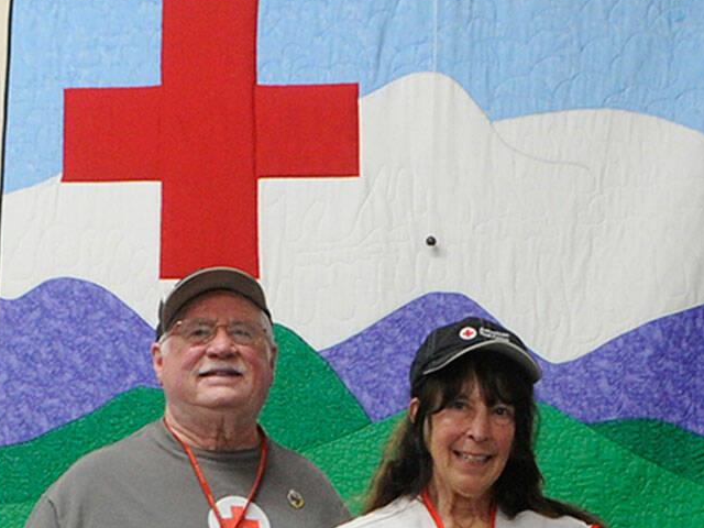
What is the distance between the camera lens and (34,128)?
3.73 metres

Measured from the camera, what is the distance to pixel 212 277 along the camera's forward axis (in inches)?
90.1

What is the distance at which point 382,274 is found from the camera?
3590 millimetres

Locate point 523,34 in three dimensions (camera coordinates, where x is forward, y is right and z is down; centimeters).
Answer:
(369, 40, -54)

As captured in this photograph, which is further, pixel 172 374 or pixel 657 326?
pixel 657 326

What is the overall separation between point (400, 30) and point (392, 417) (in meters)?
0.91

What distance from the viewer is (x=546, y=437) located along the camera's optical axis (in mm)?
3475

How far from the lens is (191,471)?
2204mm

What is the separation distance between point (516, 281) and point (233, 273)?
1.38 m

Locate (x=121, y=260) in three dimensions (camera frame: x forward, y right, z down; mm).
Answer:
(3639, -526, -8)

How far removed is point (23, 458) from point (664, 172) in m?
1.59

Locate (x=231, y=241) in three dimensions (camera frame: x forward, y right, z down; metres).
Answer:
(3.63, -0.27, -0.05)

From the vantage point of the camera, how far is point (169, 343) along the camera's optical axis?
2.28 meters

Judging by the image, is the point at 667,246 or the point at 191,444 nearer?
the point at 191,444

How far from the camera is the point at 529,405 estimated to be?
2014 millimetres

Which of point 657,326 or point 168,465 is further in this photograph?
point 657,326

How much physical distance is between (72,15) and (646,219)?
1.43 m

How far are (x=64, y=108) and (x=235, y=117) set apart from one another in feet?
1.32

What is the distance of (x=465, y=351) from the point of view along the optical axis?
1.95 m

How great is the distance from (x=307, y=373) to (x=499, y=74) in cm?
83

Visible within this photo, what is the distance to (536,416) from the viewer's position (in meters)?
2.05
